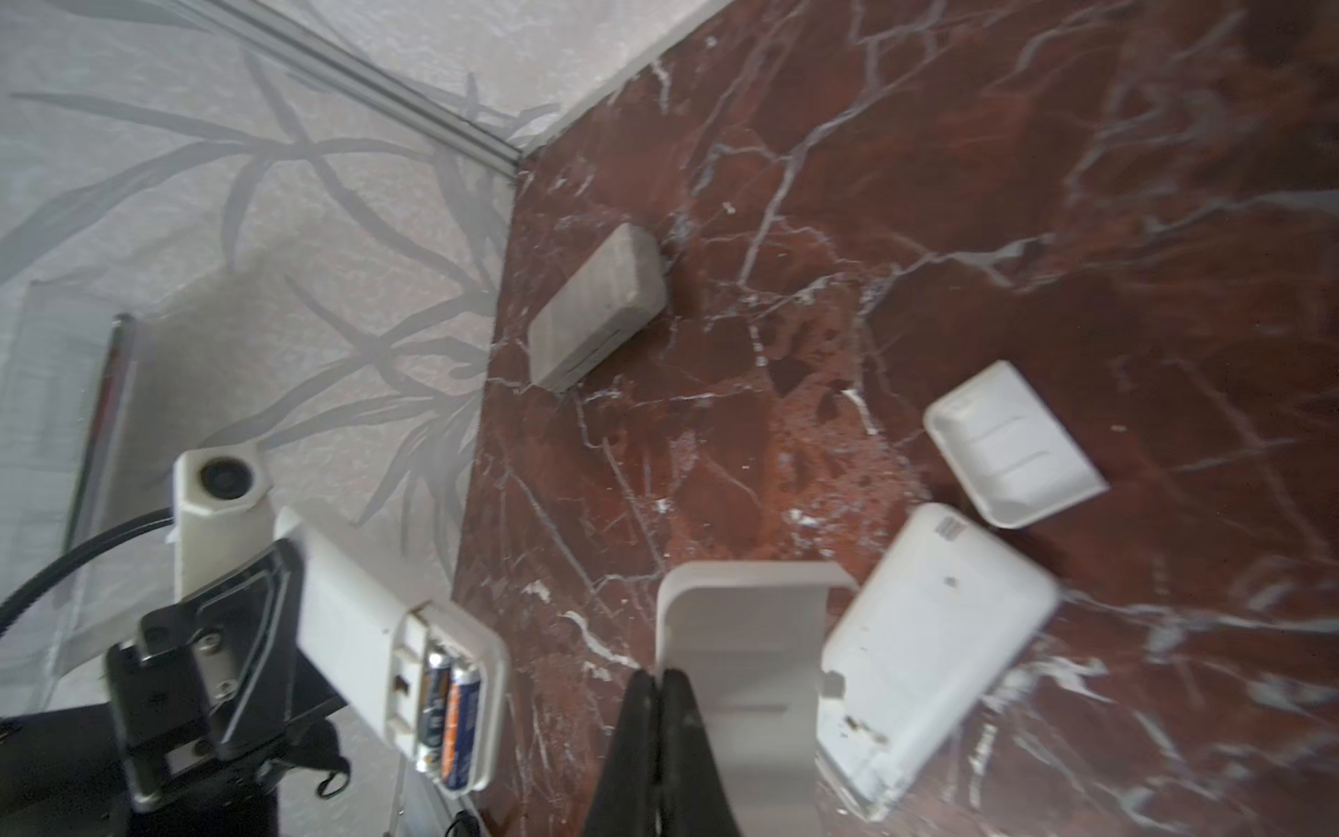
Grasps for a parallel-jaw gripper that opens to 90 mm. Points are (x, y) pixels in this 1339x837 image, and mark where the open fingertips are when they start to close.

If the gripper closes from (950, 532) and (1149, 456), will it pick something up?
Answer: No

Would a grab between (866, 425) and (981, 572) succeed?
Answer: No

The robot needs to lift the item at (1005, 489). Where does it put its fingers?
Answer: [[930, 389], [1082, 538]]

